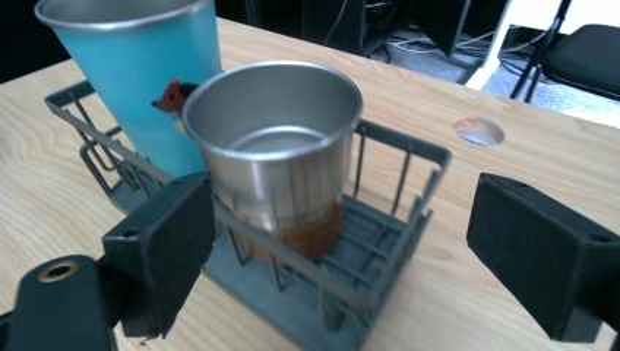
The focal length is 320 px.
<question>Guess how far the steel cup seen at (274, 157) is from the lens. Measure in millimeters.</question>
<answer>~115 millimeters</answer>
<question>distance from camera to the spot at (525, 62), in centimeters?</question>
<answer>~169.4 centimeters</answer>
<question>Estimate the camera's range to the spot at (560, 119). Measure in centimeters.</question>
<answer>~34.1 centimeters</answer>
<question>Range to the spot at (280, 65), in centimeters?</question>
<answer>~17.2 centimeters</answer>
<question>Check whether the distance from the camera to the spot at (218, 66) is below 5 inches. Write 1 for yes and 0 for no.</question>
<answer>0</answer>
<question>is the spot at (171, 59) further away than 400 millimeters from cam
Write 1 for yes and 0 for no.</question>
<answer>0</answer>
